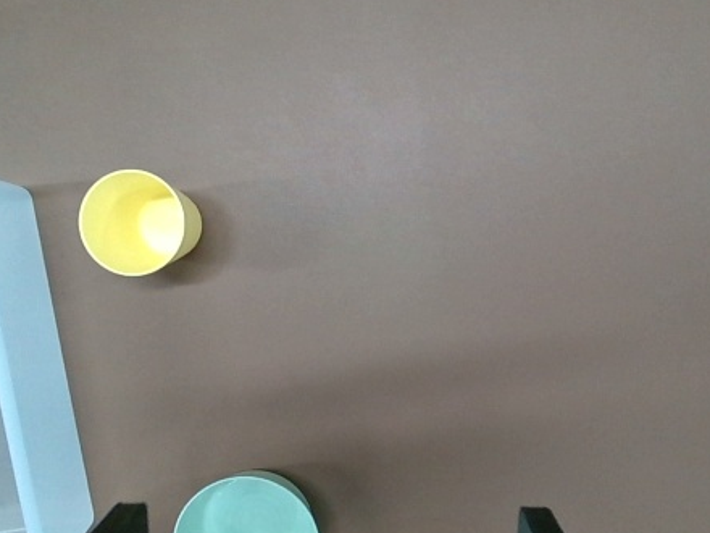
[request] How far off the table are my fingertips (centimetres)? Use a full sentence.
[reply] The fingertips are 36.5 centimeters off the table.
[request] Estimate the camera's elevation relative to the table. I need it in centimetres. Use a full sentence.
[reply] The lens's height over the table is 52.1 centimeters.
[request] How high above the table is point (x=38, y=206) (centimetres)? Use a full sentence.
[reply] Measured up from the table, point (x=38, y=206) is at 0.0 centimeters.
